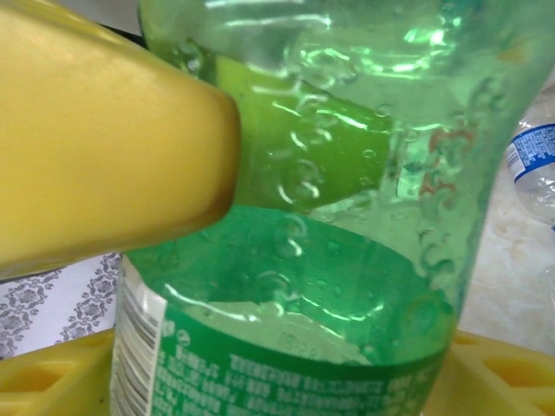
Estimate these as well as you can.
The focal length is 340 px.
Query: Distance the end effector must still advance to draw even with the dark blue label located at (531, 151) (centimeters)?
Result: 24.9
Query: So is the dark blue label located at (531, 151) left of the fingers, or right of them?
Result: right
